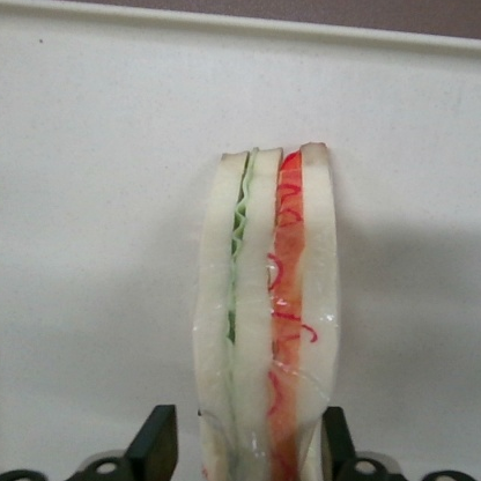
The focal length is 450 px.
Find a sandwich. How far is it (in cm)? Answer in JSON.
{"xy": [267, 334], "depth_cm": 15.1}
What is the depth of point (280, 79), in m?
0.19
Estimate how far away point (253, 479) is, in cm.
13.2
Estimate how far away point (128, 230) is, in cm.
21.2
